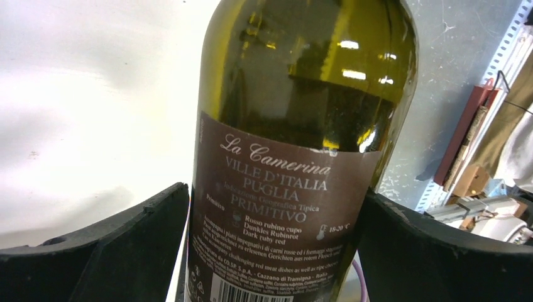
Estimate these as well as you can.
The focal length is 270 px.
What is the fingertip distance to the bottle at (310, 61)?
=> 0.088 m
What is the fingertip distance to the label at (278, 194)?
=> 0.073 m
